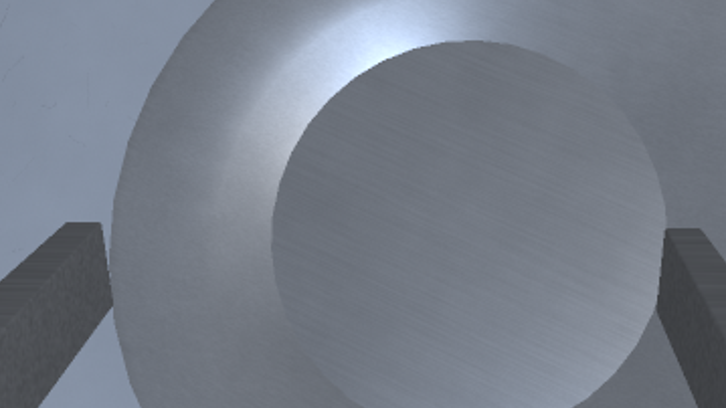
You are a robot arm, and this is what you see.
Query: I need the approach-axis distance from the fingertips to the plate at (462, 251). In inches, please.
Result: About 4.9 in.
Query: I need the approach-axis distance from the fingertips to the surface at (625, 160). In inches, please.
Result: About 5.3 in.
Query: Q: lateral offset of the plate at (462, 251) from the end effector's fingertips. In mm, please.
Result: Around 14 mm right.
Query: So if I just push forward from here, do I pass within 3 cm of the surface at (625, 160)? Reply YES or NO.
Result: NO
